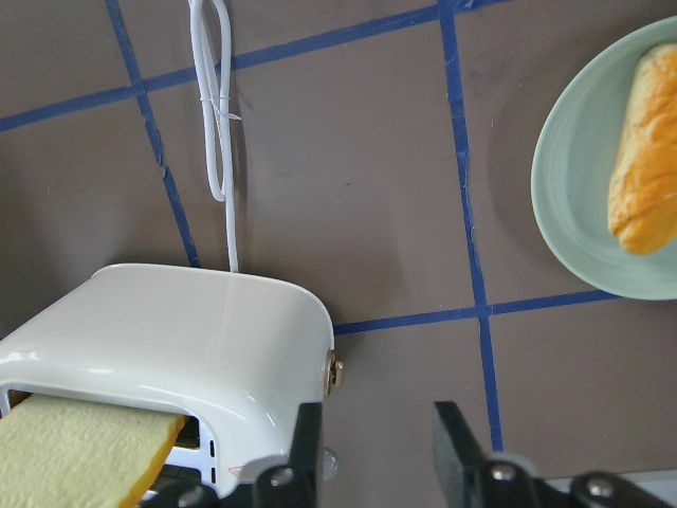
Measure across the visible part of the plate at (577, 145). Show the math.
Physical size ≈ 17.3 cm
Edge pixels: (604, 51), (604, 289)
Size in pixels = 289 - 51 = 238 px
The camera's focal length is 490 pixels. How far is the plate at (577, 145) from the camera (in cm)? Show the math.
Depth = focal length · physical size / size in pixels = 490 · 17.3 / 238 = 35.6 cm
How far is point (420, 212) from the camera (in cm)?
39.8
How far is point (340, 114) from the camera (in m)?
0.380
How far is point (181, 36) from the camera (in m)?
0.376
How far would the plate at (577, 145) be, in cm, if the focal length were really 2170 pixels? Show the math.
Depth = focal length · physical size / size in pixels = 2170 · 17.3 / 238 = 157.7 cm
